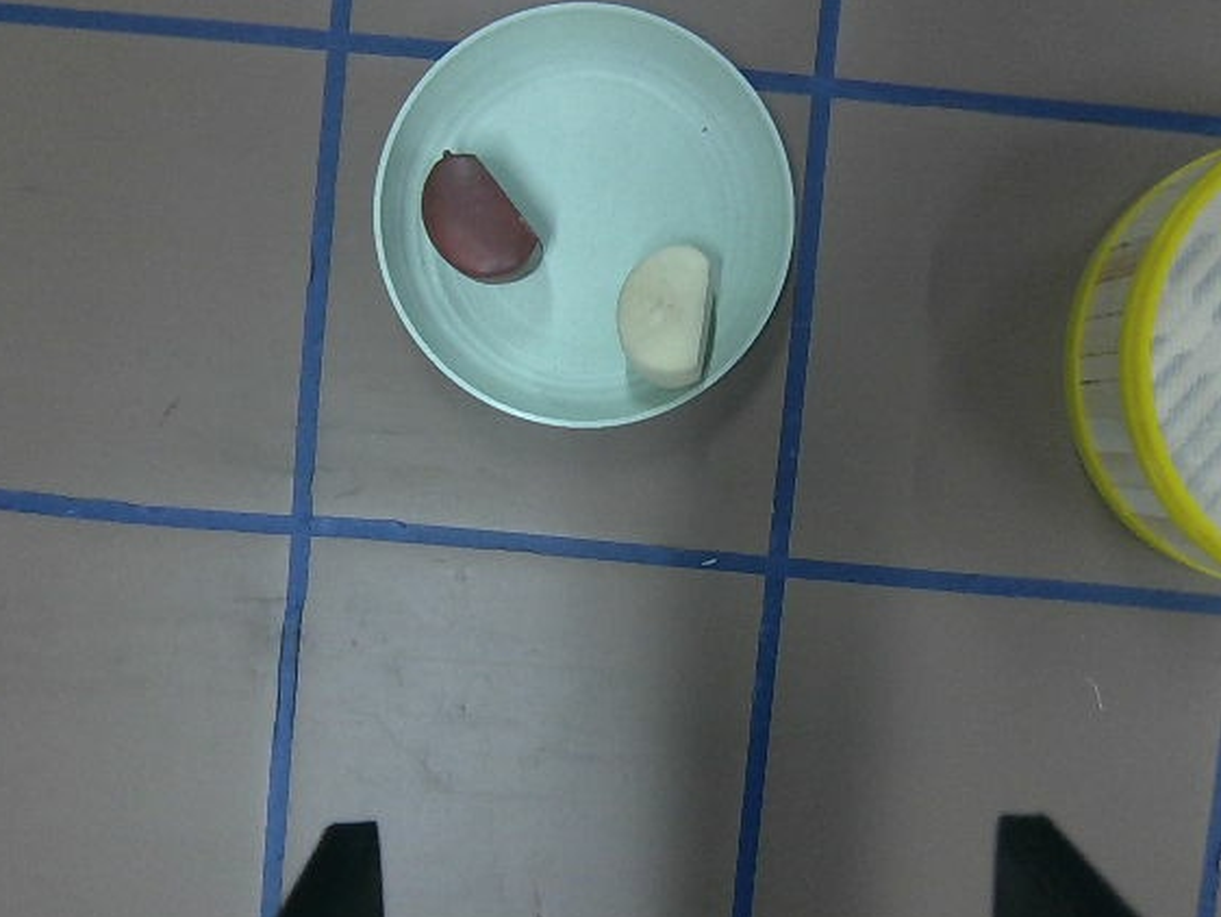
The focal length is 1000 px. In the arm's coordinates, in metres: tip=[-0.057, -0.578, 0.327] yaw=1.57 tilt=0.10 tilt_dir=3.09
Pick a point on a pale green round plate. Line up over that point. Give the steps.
Pale green round plate: at (624, 135)
Where the gripper would land: (626, 591)
Error right in the image ≈ 0.001 m
Error up in the image ≈ 0.223 m
Image right, in the arm's axes = (cos(yaw), sin(yaw)) = (cos(1.57), sin(1.57)) = (0.001, 1.000)
Image up, in the arm's axes = (-sin(yaw), cos(yaw)) = (-1.000, 0.001)
Move = error right × image right + error up × image up = 0.001 × (0.001, 1.000) + 0.223 × (-1.000, 0.001) = (-0.223, 0.001) m
New position = tip + move = (-0.057, -0.578) + (-0.223, 0.001) = (-0.280, -0.577) m
Distance to move = √((-0.223)² + 0.001²) = 0.223 m
Lined up to begin with (within 0.02 m)? 0.223 ≥ 0.02, so no
